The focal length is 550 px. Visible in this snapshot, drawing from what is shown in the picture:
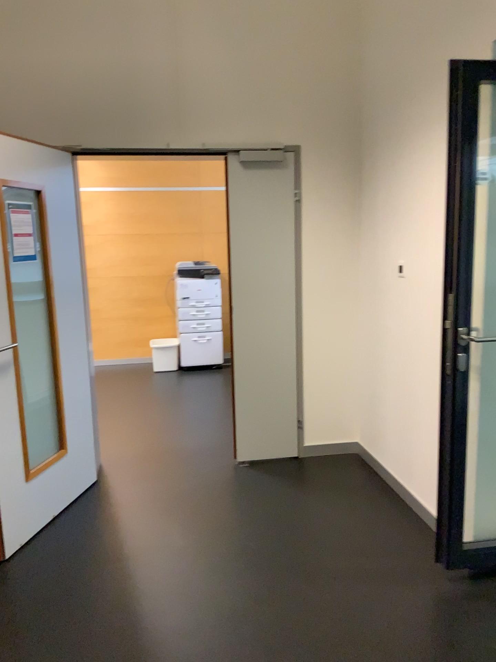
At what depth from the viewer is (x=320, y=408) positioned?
3732 mm

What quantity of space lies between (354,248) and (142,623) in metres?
2.48

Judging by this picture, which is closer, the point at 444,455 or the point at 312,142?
the point at 444,455

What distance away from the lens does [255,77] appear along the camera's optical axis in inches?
131

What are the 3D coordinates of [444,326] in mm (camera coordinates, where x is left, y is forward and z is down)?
(-773, 2152, 8)

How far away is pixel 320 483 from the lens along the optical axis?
10.8ft

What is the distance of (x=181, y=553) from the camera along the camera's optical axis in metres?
2.58

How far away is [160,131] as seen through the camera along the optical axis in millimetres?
3268

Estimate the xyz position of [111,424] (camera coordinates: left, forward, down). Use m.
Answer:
(1.09, 4.41, 0.80)

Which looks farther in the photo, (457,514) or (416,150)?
(416,150)

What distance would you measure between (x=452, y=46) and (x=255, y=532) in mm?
2423

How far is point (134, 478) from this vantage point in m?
3.42

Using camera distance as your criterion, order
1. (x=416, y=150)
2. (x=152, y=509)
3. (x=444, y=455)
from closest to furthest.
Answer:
(x=444, y=455)
(x=416, y=150)
(x=152, y=509)

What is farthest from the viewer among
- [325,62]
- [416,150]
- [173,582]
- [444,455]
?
[325,62]

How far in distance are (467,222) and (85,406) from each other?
229 centimetres

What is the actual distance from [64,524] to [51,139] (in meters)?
2.17

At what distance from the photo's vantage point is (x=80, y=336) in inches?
125

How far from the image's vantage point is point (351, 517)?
2.88 metres

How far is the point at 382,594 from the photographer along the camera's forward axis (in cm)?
223

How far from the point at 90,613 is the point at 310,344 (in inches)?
80.8

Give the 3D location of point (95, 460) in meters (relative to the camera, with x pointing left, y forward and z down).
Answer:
(0.95, 3.45, 0.86)

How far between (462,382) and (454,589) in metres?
0.86

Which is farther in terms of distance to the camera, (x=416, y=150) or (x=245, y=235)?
(x=245, y=235)
